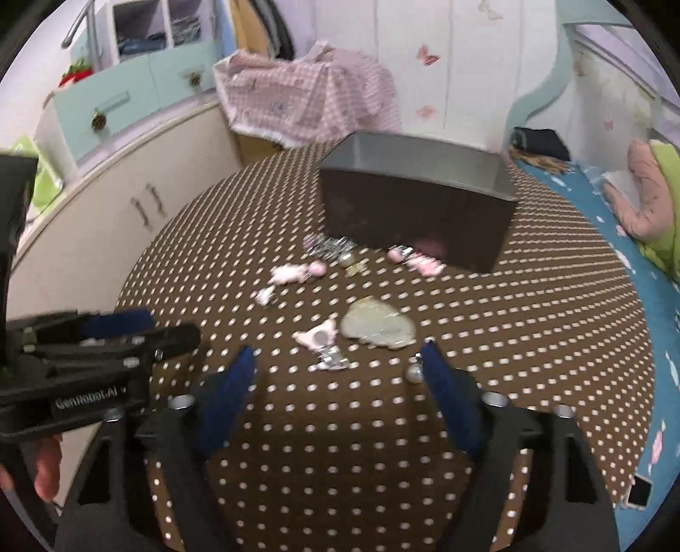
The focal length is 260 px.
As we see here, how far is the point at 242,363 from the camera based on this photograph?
9.6 centimetres

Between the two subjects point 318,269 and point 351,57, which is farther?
point 351,57

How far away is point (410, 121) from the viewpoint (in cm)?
131.4

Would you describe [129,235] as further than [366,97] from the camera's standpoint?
No

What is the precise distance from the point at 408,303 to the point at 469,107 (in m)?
1.57

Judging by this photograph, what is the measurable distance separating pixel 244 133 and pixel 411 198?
93.7 cm

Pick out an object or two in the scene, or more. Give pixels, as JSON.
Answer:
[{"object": "bed", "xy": [595, 237]}]

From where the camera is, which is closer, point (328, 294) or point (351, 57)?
point (328, 294)

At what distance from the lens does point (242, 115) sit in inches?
31.81

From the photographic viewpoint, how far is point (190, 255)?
232 millimetres

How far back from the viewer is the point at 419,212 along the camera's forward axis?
0.17m

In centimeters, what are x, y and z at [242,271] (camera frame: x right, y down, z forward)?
(-7.7, -0.9, 21.0)

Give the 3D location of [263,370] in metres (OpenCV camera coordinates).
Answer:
(-0.044, 0.054, 0.152)

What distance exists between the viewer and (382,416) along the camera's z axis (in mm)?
128

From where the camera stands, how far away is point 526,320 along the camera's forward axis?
0.508ft

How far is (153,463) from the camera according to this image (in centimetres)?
10.6

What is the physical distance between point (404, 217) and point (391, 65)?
1497 mm

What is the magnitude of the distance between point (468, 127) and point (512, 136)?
0.921 ft
